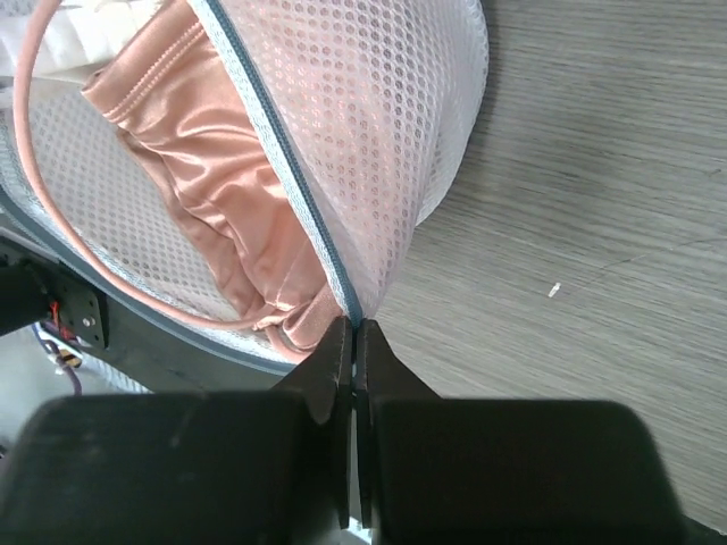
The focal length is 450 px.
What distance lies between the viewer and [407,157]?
132 mm

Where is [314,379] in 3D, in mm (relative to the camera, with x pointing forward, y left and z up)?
(89, 10, -22)

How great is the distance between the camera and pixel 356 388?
0.09 m

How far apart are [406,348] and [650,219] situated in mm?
146

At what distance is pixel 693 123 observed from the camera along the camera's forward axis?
17.0 cm

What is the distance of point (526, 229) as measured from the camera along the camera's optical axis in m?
0.21

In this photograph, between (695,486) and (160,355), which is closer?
(695,486)

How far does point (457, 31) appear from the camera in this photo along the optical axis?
0.15 metres

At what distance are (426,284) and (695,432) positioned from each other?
147 millimetres

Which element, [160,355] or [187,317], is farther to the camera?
[160,355]

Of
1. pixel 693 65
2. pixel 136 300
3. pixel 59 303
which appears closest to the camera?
pixel 693 65

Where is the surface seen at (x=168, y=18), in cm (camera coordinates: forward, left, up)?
(16.3, 7.3, 9.4)

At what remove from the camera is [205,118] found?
0.19 metres

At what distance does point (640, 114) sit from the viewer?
17.7 cm

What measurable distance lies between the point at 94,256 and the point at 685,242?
0.796 feet

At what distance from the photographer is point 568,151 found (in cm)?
19.4

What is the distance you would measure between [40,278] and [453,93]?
1.517 ft

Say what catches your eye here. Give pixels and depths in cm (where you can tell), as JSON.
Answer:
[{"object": "mesh", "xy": [375, 126]}, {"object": "bra", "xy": [216, 216], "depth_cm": 20.2}]
